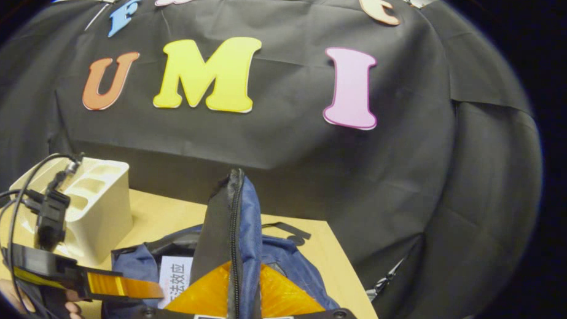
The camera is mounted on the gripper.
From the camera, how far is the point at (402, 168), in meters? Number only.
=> 0.601
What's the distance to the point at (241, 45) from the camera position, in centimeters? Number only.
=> 54.3
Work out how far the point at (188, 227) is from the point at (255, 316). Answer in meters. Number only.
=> 0.519
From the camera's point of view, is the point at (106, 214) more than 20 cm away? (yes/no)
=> yes
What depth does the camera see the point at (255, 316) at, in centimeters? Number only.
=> 6.3
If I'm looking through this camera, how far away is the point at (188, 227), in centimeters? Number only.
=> 49.3
